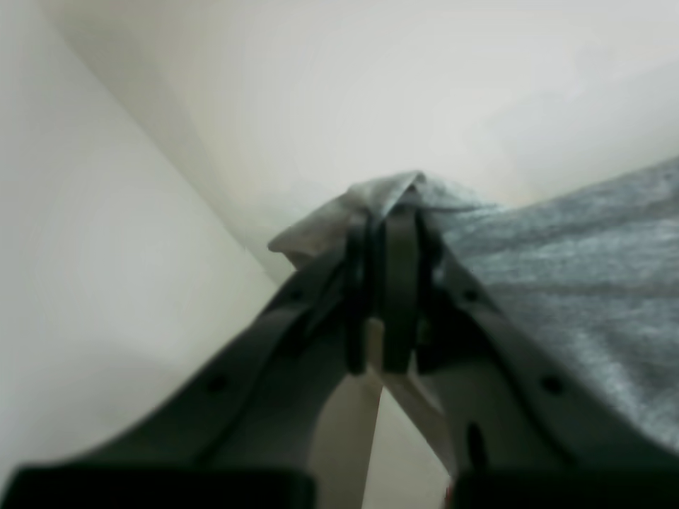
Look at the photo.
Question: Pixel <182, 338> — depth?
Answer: 60.5 centimetres

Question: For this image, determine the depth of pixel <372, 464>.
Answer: 64.5 centimetres

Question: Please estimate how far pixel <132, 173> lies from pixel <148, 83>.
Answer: 13.1 centimetres

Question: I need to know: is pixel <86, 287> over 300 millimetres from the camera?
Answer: yep

